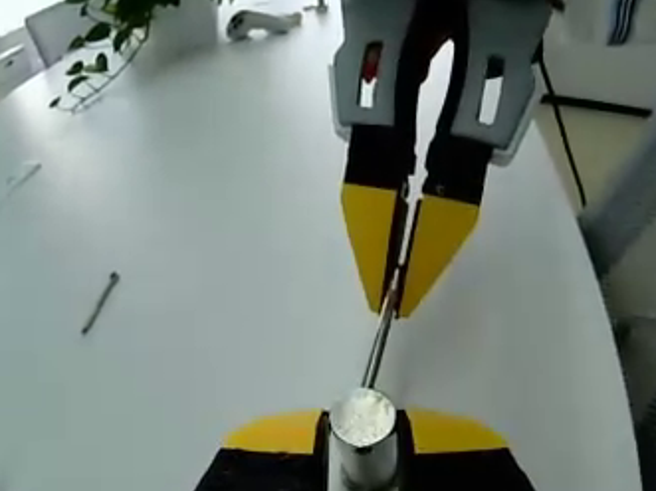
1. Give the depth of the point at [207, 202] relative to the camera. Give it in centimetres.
About 31.9 cm
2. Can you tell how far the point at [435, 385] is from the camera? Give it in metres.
About 0.187 m
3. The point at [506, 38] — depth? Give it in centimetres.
About 13.0 cm
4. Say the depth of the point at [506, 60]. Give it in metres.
About 0.131 m
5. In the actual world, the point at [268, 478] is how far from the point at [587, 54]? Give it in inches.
About 95.5 in
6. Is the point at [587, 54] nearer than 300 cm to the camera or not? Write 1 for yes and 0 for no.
1
